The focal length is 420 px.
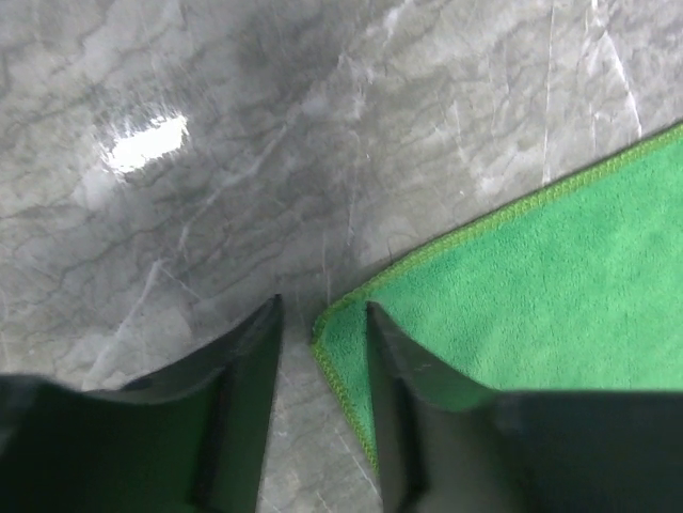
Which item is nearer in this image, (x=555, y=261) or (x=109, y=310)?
(x=109, y=310)

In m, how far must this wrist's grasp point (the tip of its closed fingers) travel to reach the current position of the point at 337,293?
0.01

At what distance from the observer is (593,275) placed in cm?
18.6

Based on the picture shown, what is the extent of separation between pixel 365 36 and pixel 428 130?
3.7 cm

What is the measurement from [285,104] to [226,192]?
0.111ft

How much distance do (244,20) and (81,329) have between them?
0.366 ft

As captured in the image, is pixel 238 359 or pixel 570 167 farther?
pixel 570 167

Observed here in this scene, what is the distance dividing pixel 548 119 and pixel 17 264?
188mm

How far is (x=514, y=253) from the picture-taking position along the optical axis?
171 mm

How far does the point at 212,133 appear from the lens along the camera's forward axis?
0.13 m

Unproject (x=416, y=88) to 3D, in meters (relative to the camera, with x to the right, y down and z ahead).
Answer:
(0.026, -0.057, 0.140)

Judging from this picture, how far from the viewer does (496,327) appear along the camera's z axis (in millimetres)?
183

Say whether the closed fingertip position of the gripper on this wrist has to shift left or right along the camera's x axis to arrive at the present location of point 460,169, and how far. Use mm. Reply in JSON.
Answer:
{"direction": "right", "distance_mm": 50}

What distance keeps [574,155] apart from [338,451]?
0.16m

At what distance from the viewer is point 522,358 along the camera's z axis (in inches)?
7.58

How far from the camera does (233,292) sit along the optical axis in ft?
0.48

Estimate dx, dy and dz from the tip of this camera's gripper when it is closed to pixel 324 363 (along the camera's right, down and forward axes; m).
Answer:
(0.000, 0.024, 0.017)

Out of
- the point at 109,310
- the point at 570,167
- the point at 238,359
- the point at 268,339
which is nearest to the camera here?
the point at 238,359

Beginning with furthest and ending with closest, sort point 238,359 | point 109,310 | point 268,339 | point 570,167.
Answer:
point 570,167, point 109,310, point 268,339, point 238,359

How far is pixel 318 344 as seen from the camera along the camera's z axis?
0.531 ft

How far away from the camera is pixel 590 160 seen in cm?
16.7

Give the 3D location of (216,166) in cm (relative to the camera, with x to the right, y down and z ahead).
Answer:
(-3.9, -2.9, 13.2)

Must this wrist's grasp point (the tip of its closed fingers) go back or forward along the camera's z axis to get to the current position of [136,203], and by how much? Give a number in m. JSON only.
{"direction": "back", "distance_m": 0.019}

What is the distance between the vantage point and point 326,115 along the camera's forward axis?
0.14 meters

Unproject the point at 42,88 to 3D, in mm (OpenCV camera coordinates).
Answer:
(-82, -47, 114)

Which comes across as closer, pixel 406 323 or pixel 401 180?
pixel 401 180

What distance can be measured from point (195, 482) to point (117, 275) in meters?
0.09
